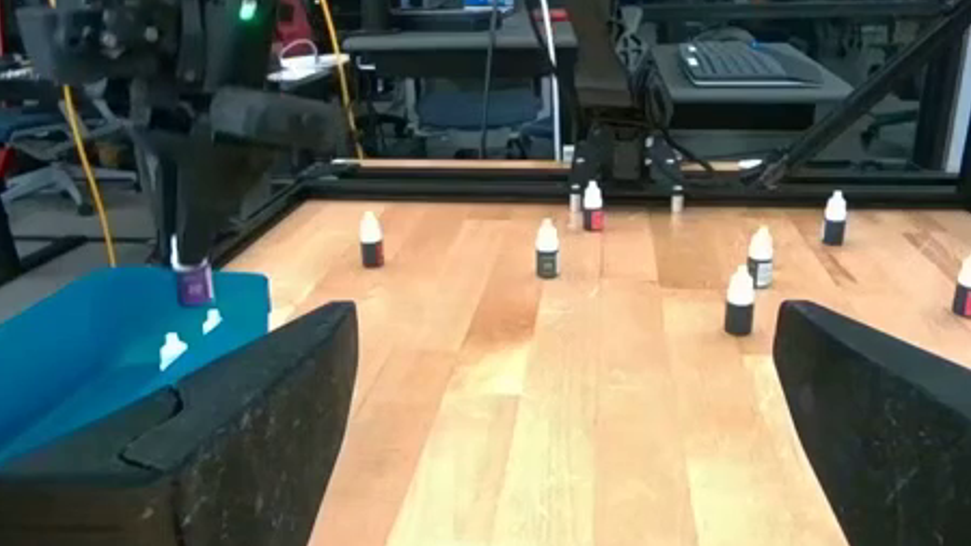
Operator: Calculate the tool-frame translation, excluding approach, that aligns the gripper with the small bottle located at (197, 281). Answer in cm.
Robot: 18.6 cm left, 11.5 cm down
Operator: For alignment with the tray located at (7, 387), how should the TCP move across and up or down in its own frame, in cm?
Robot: 29.3 cm left, 17.0 cm down
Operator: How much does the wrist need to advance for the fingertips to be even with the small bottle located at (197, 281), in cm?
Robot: 25.5 cm
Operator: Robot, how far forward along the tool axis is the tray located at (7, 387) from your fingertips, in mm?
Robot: 232 mm
